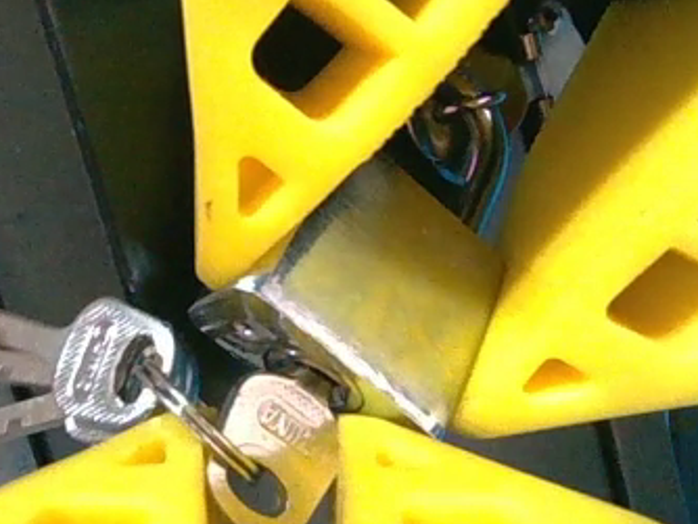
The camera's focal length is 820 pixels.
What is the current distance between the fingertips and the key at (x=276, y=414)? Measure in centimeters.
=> 1.0 cm
